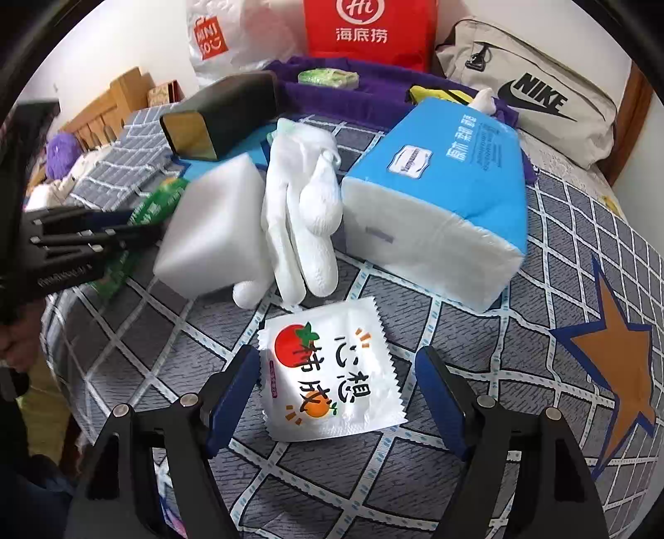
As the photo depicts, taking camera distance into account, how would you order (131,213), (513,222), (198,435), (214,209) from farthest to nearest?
(131,213) > (214,209) > (513,222) > (198,435)

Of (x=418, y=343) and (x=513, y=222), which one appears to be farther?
(x=418, y=343)

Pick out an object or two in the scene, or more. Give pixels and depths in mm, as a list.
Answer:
- white glove (303, 216): 111 mm
- white tomato sachet (332, 373): 106 mm

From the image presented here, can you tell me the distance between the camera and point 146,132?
0.967 feet

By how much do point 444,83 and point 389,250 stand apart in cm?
36.3

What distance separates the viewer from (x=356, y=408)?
10.0 cm

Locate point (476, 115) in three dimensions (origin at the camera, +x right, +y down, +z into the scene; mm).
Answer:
(106, -128, 143)

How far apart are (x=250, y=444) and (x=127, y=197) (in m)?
0.256

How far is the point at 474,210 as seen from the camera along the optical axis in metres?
0.091

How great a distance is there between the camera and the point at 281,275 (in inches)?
4.51

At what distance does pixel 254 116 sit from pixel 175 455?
29.4 cm

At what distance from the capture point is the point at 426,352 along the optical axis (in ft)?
0.324

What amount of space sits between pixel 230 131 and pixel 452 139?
207mm

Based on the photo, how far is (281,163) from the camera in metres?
0.143

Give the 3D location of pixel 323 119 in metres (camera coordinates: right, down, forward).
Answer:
(-0.016, -0.181, 0.242)

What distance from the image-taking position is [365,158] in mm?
111

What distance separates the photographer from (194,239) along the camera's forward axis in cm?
10.2

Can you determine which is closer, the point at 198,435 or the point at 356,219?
the point at 198,435
